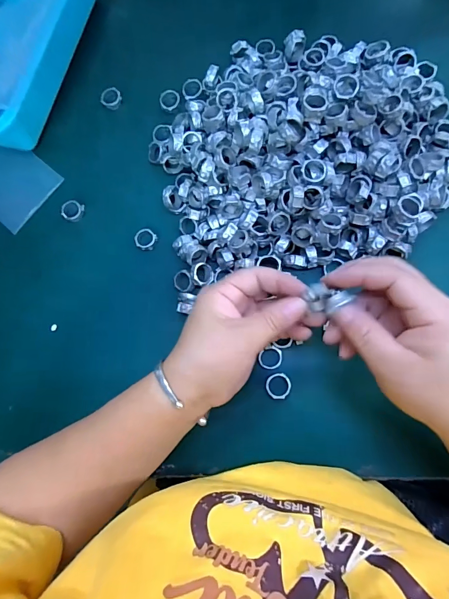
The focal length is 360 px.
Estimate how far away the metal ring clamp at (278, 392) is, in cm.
32.4
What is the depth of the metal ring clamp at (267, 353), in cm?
32.8
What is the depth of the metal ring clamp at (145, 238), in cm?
36.4
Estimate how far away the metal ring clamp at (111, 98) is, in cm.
39.1
